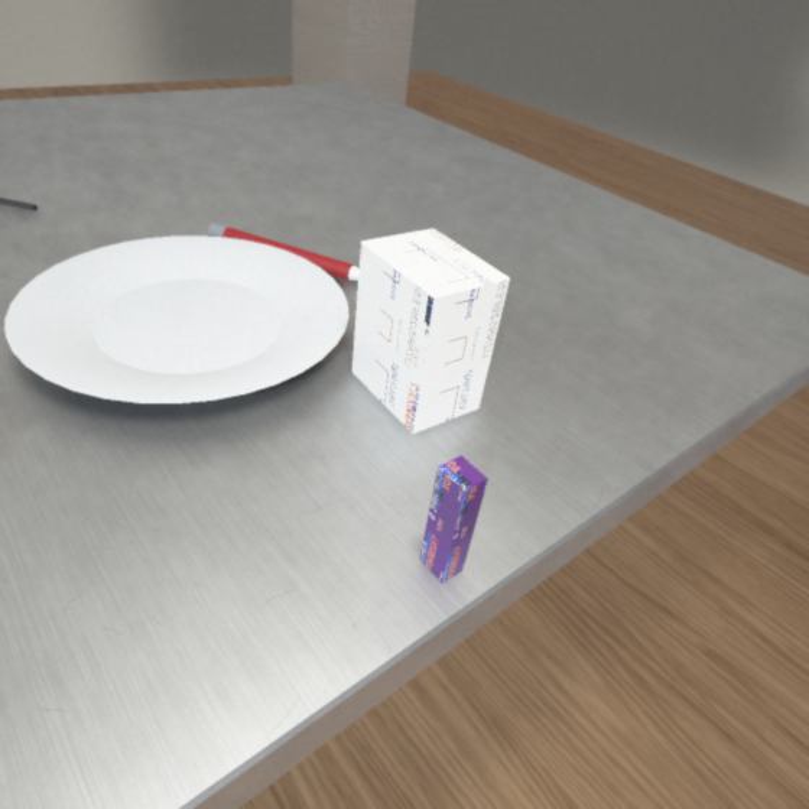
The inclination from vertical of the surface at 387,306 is 0 deg.
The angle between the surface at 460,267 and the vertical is 90 deg.
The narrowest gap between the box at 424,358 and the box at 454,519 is 3.1 in.
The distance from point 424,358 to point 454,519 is 3.8 in.
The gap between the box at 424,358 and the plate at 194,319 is 0.5 in.
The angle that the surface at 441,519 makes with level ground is 90 deg.
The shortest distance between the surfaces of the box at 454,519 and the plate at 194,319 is 5.0 in.
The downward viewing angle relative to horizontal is 38 deg.
